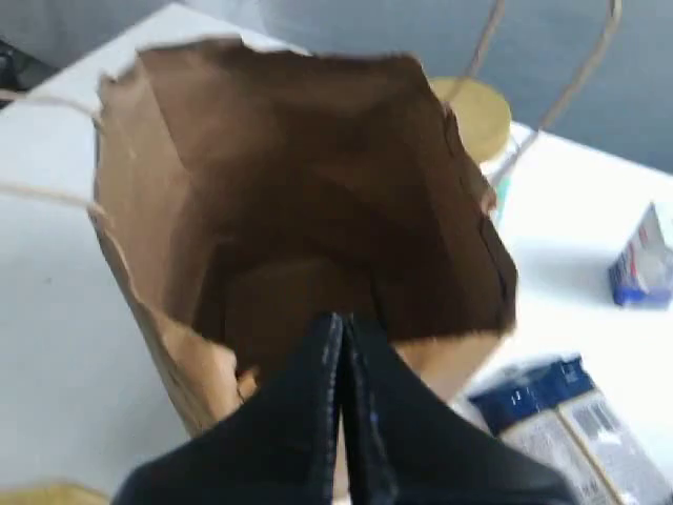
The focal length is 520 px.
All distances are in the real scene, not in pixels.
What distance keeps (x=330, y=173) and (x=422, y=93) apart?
0.122 metres

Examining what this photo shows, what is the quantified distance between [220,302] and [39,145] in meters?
0.376

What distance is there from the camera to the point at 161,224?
1.178 feet

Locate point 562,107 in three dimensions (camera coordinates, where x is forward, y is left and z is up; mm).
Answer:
(826, -358, 196)

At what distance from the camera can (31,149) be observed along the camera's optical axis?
2.164 feet

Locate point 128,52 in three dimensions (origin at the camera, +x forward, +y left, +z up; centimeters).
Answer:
(77.6, 30.7, 26.7)

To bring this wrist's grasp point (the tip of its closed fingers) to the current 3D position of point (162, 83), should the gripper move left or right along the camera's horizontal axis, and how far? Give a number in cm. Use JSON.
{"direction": "left", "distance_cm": 10.7}

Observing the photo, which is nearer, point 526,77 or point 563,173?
point 563,173

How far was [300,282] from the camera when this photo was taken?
494 millimetres

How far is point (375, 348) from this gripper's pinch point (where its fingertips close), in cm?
2.7

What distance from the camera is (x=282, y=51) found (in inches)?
11.90

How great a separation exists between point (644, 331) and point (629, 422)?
83mm

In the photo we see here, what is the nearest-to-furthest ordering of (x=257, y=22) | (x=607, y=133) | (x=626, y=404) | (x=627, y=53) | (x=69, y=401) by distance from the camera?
(x=626, y=404) < (x=69, y=401) < (x=627, y=53) < (x=607, y=133) < (x=257, y=22)

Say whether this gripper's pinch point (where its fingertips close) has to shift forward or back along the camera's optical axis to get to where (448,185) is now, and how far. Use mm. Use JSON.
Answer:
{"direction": "forward", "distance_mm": 144}

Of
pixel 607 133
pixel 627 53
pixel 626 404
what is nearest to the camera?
pixel 626 404

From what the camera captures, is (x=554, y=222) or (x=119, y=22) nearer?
(x=554, y=222)

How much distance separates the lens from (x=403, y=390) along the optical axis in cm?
8.1

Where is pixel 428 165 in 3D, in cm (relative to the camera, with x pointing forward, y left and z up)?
(29.7, -5.3, 3.8)

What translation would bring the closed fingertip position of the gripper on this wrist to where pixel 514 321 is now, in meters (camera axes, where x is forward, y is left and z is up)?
(0.067, -0.063, 0.001)

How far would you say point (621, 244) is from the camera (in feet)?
1.628

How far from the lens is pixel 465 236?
245mm

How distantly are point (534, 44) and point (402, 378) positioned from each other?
0.814m

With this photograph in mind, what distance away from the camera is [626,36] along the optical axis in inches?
27.96

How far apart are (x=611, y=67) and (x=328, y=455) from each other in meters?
0.833

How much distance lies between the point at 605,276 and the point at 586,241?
0.132 ft

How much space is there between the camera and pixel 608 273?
47.9cm

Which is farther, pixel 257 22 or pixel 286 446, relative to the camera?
pixel 257 22
